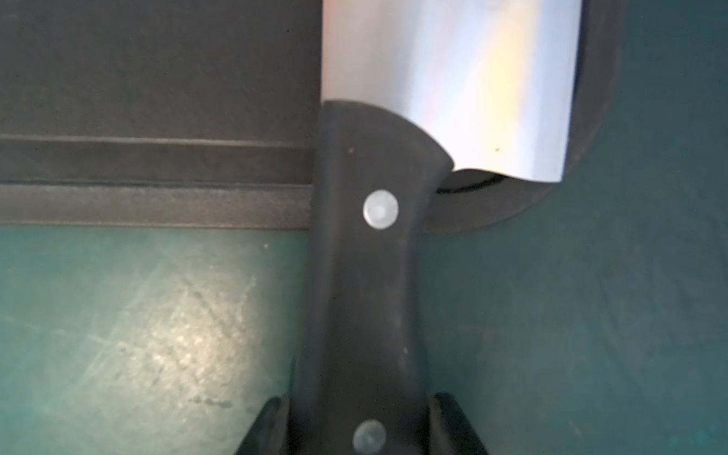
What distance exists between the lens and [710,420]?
4.54 inches

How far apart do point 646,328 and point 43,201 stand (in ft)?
0.552

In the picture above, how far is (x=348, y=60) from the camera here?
0.264 feet

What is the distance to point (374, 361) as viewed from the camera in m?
0.074

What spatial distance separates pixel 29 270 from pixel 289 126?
0.077 meters

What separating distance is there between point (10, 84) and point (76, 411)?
0.082 metres

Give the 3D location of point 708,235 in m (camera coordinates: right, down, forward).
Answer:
(0.097, 0.002, 0.110)

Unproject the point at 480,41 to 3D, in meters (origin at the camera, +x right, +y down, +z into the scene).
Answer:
(0.026, -0.039, 0.083)

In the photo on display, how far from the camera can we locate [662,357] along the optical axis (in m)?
0.112

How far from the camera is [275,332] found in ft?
0.329

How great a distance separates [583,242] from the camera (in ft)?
0.348

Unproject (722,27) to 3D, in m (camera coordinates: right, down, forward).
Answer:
(0.096, -0.051, 0.104)

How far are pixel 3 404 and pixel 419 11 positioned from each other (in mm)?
142

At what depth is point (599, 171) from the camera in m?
0.105

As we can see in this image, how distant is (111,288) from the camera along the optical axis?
3.72 inches

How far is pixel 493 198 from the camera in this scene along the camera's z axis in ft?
0.334

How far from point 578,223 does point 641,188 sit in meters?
0.020

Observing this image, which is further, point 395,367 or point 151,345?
point 151,345

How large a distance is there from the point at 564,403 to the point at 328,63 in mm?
109

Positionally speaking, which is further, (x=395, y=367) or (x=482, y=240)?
(x=482, y=240)

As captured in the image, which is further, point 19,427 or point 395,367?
point 19,427
